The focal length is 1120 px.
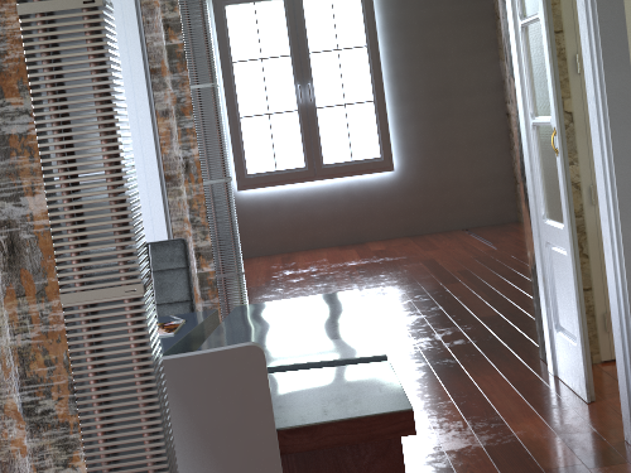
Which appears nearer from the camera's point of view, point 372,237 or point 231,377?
point 231,377

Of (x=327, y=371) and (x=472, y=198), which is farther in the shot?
(x=472, y=198)

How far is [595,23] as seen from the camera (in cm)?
375

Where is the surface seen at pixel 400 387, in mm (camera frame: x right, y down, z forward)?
(195, 345, 2557)

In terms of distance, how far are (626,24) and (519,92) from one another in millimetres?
1120

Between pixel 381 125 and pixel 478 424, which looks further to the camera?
pixel 381 125

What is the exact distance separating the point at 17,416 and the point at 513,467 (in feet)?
8.60

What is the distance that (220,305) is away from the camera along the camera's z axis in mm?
4747

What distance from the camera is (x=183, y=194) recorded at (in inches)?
185

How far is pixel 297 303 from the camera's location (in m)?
3.94

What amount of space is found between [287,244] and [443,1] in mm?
2912

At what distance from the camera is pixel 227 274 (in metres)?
4.70

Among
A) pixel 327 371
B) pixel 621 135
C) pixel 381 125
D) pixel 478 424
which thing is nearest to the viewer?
pixel 327 371

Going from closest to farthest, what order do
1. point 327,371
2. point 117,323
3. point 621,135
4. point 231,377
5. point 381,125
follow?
point 117,323
point 231,377
point 327,371
point 621,135
point 381,125

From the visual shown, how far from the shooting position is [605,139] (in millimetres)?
3795

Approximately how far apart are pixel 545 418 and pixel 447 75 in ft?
23.6

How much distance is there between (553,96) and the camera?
14.5ft

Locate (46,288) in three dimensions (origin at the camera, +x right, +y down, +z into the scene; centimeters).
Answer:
(-37, 7, 158)

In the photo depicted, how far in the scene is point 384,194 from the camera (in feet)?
37.1

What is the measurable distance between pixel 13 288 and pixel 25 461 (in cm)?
24

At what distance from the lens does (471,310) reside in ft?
22.6

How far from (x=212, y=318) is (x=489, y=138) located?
7.74 m

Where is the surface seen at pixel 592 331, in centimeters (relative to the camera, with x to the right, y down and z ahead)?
(129, 44, 517)
